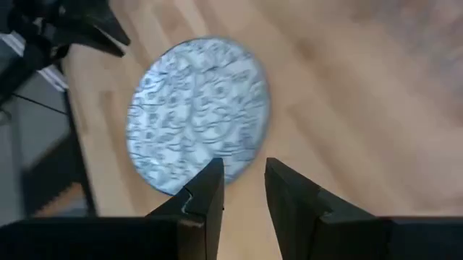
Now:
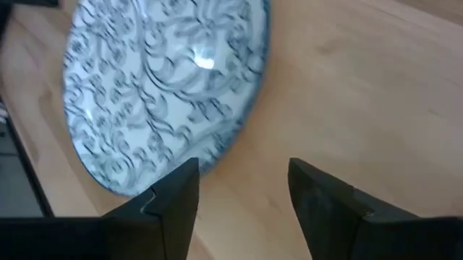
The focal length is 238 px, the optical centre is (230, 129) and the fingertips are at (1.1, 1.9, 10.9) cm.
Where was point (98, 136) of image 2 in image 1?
[145, 145]
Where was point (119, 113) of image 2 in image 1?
[163, 137]
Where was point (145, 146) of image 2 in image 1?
[175, 162]
